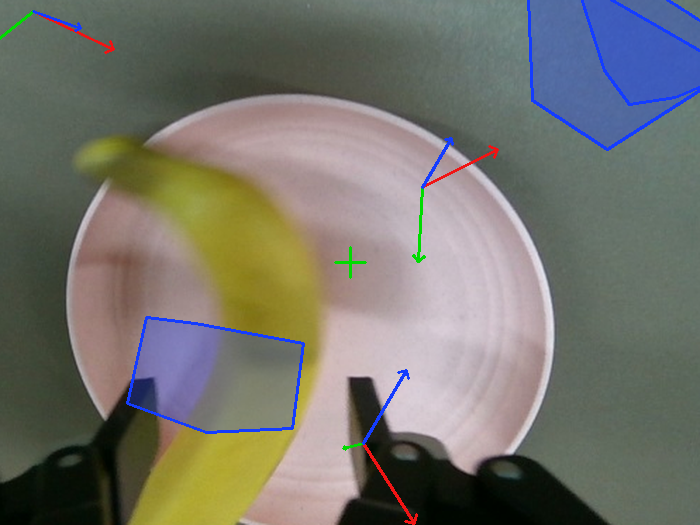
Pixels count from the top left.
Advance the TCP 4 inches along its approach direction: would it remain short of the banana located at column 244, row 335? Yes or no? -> No
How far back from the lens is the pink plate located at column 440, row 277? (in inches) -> 8.5 inches
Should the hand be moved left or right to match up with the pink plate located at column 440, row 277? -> Right
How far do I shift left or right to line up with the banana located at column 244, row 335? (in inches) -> 0.2 inches to the left
